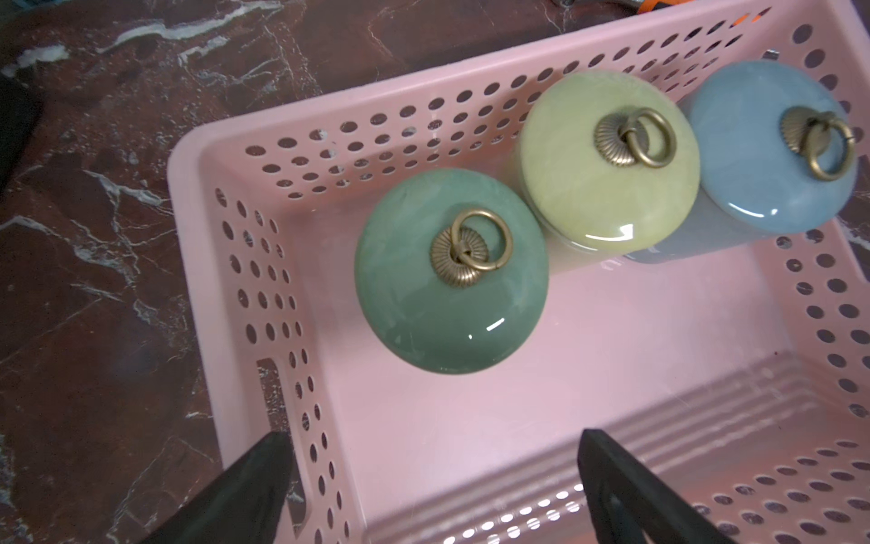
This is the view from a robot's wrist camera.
1. In the end effector's frame, what's the up/down move from the current aim to the green tea canister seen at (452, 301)? (in cm) Leave out the unit. Positive means down.
-2.8
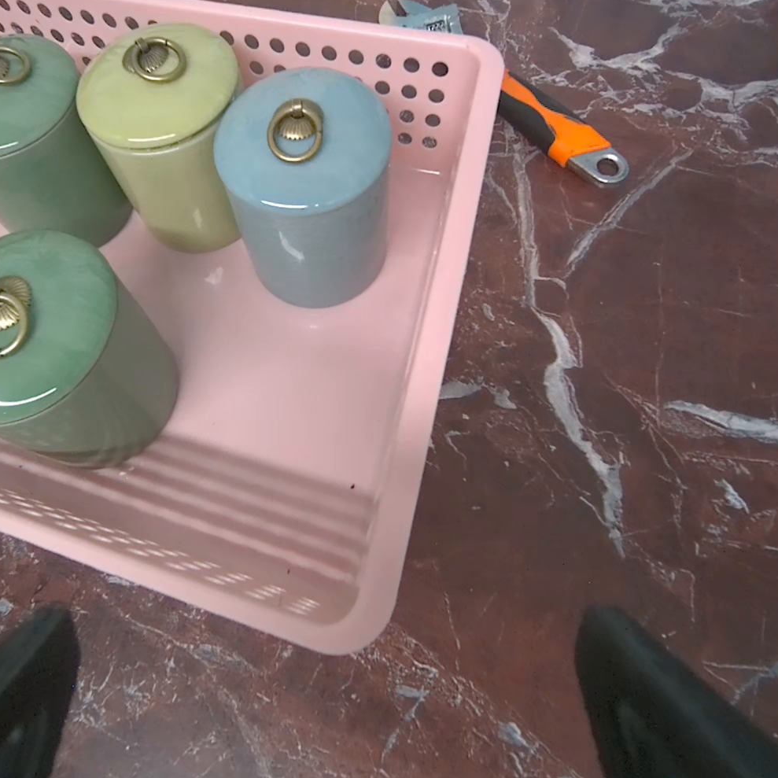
2. In the end effector's frame, what's the up/down move from the current aim to the blue-grey? (in cm) Leave out the unit. Count down as positive.
-4.0
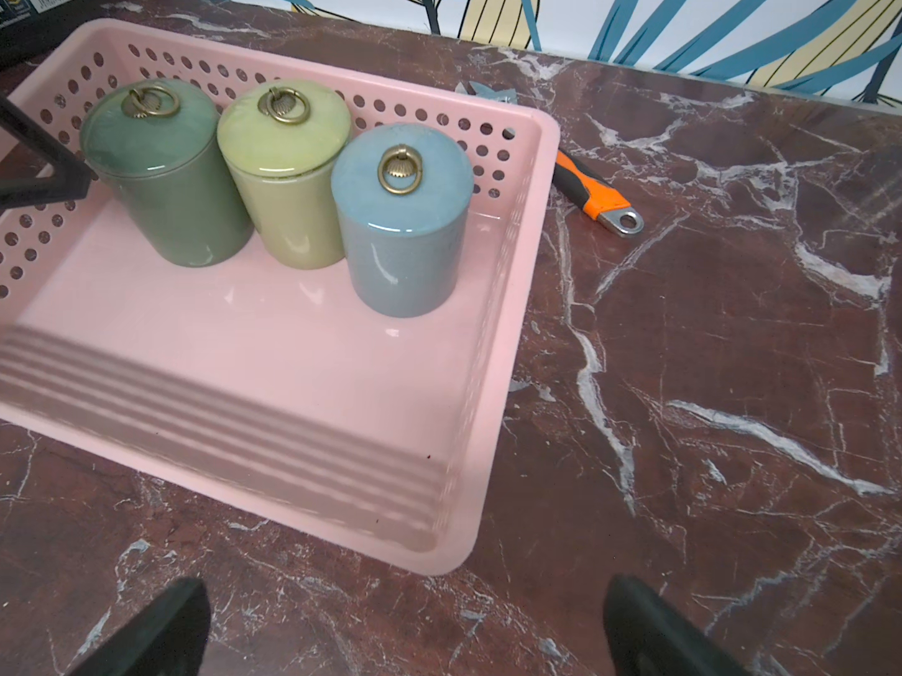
3. In the end effector's frame, what's the up/down move from the current aim to the pink basket seen at (506, 315)? (in cm) Leave out the unit. Positive means down.
-1.5
